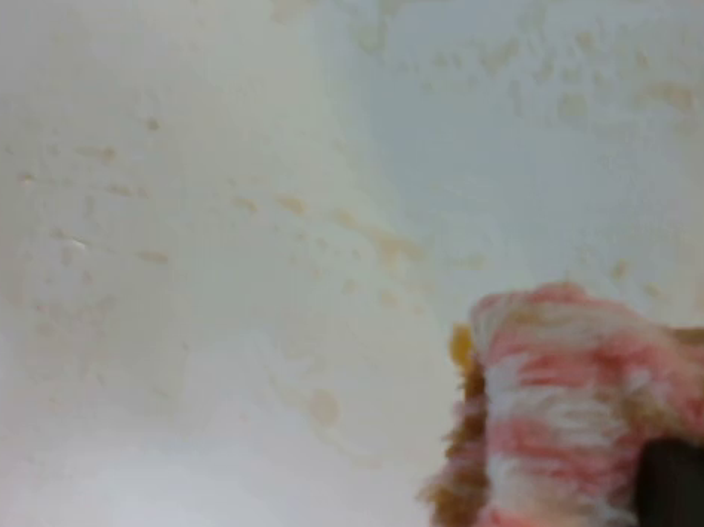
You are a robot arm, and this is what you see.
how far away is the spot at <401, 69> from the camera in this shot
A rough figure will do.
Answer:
approximately 24 centimetres
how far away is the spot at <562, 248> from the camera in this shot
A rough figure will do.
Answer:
approximately 22 centimetres
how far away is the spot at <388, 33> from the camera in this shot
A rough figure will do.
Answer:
approximately 24 centimetres
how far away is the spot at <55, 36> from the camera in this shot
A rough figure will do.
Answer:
approximately 29 centimetres
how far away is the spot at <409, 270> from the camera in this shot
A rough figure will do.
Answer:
approximately 24 centimetres
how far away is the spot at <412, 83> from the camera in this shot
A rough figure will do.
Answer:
approximately 24 centimetres
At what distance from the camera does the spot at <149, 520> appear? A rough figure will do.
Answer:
approximately 27 centimetres
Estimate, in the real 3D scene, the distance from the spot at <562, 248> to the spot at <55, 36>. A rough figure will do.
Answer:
approximately 18 centimetres
